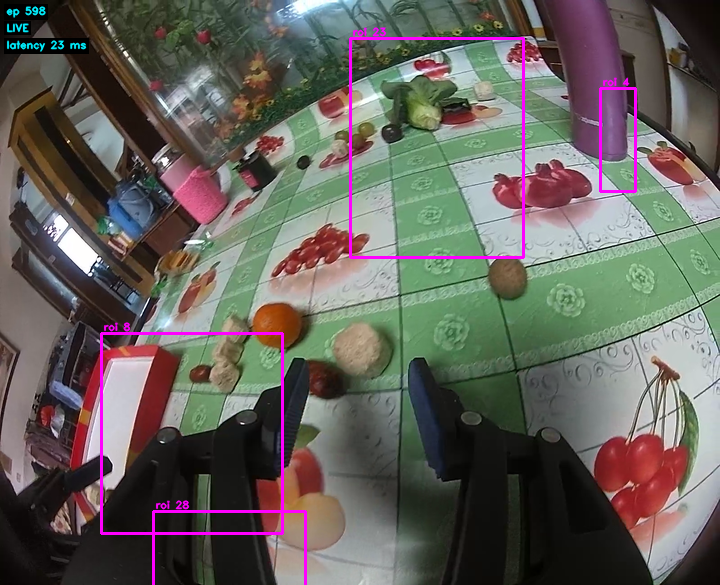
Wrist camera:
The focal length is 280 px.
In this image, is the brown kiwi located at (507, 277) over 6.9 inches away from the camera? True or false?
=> False
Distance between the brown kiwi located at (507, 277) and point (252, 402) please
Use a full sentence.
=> Point (252, 402) lies at a distance from the brown kiwi located at (507, 277) of about 6.9 inches.
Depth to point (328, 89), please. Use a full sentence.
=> The camera sees point (328, 89) at a depth of 39.1 inches.
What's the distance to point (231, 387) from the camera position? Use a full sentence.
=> The picture puts point (231, 387) at a depth of 7.3 inches.
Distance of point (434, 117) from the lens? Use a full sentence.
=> In this image, the depth of point (434, 117) is roughly 11.1 inches.
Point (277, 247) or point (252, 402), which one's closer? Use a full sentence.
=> Out of point (252, 402) and point (277, 247), closest to the camera is point (252, 402).
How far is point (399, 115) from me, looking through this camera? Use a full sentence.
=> As far as I can tell, point (399, 115) is 12.0 inches from the camera.
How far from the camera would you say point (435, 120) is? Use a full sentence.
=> In this image, the depth of point (435, 120) is roughly 11.1 inches.
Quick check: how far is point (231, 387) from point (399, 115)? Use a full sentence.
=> A straight line from point (231, 387) to point (399, 115) would be 14.2 inches long.
